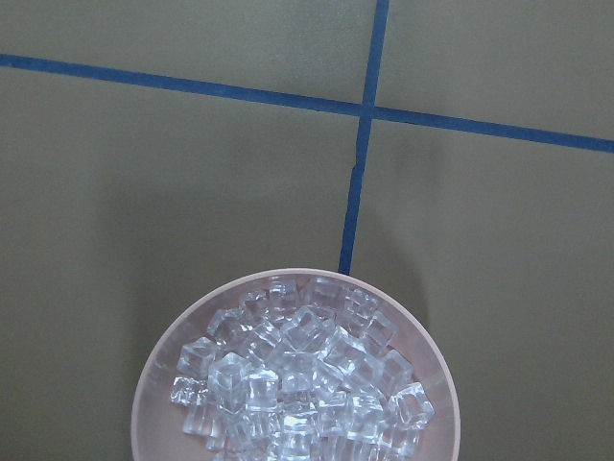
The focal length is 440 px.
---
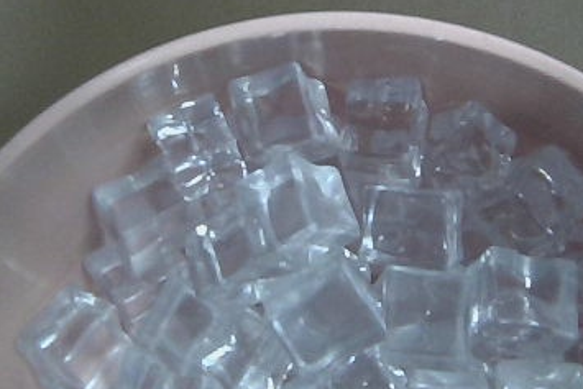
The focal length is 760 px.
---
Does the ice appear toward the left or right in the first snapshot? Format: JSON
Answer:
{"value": "left"}
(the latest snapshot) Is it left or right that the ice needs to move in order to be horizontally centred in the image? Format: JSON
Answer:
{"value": "left"}
